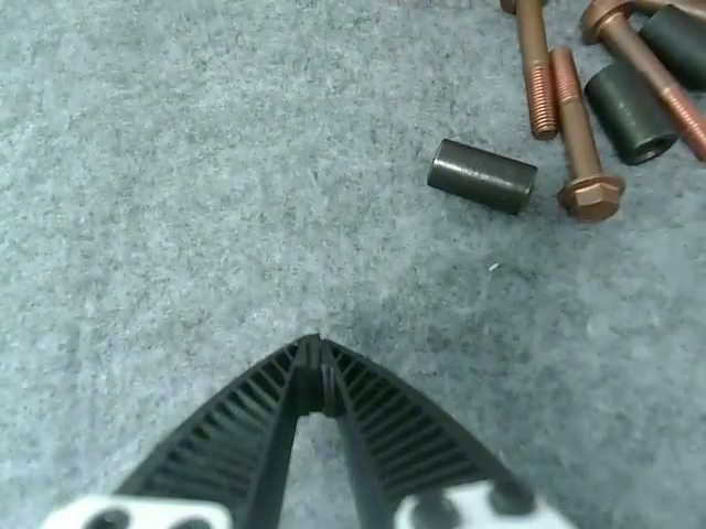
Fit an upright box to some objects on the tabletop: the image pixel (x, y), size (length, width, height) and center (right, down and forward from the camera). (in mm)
1. black metal cylinder: [495, 181], [34, 16, 16], [45, -29, 178] mm
2. black metal cylinder: [637, 123], [36, 18, 16], [98, -53, 182] mm

